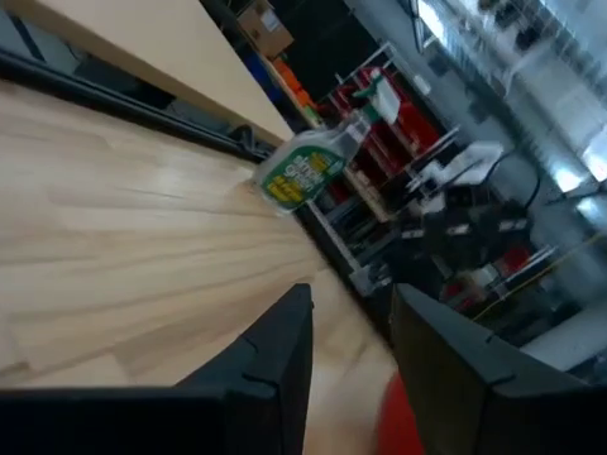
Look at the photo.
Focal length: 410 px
Operator: Roughly how far is point (x=281, y=166) from point (x=578, y=272) in the actual scene (centimeters)?
Robot: 470.9 centimetres
Operator: Which is farther out, point (x=404, y=393) or point (x=578, y=272)?
Robot: point (x=578, y=272)
Operator: Work out which of point (x=527, y=63) and point (x=377, y=84) is closer to the camera.
Robot: point (x=377, y=84)
Operator: What distance separates point (x=281, y=166) from the camera (centimeters)?
Robot: 70.0 centimetres
Operator: Work out whether point (x=555, y=214) or point (x=304, y=406) is the more distant one.
Robot: point (x=555, y=214)
